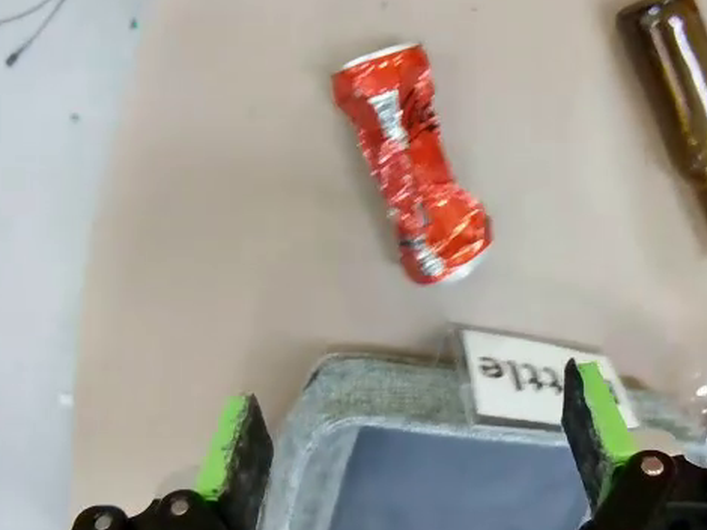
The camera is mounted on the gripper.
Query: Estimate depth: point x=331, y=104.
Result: 30.0 centimetres
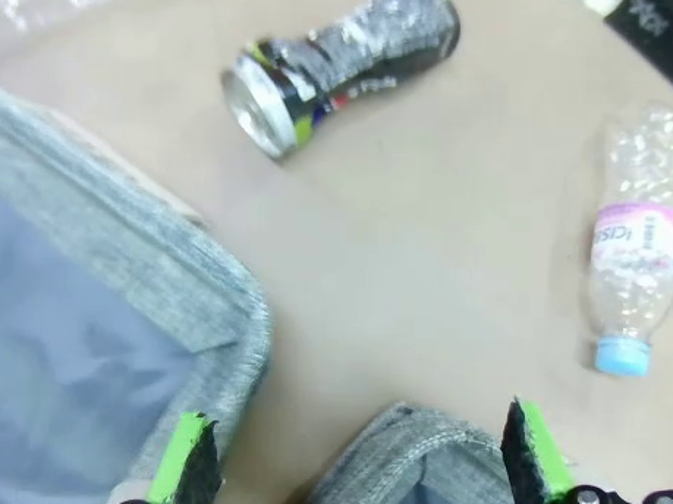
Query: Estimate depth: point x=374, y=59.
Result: 26.8 centimetres
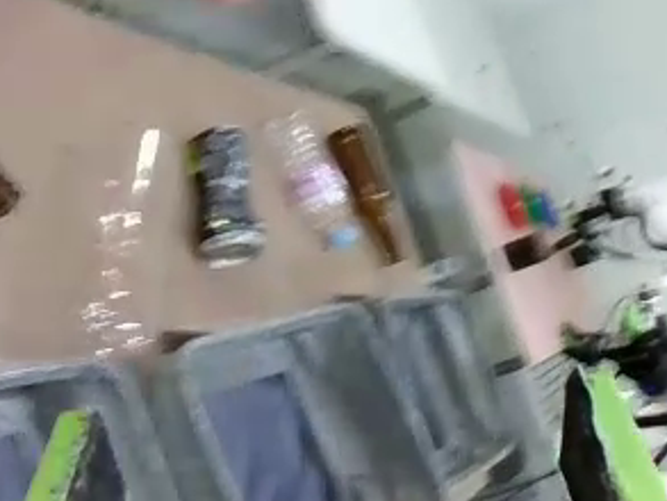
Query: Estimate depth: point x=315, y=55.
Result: 142.8 centimetres
